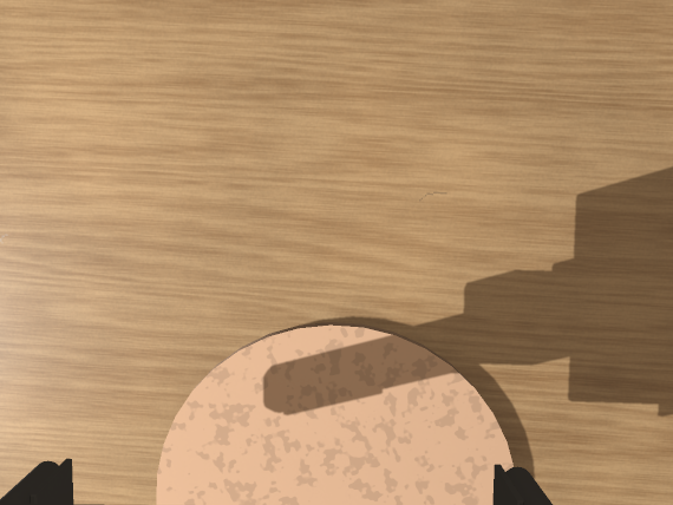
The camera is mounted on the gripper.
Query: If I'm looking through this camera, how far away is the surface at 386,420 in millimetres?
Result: 160 mm.
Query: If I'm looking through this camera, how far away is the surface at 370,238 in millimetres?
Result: 159 mm.
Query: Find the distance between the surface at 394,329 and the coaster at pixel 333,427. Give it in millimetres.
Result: 32 mm.
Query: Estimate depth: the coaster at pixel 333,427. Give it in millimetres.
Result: 161 mm.
